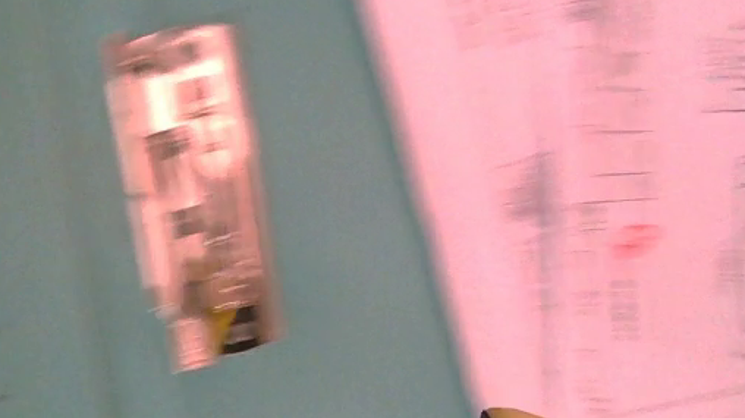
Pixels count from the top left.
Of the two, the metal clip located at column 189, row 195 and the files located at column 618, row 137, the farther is the files.
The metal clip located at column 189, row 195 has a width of four centimetres.
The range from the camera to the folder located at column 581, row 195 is twenty-one centimetres.
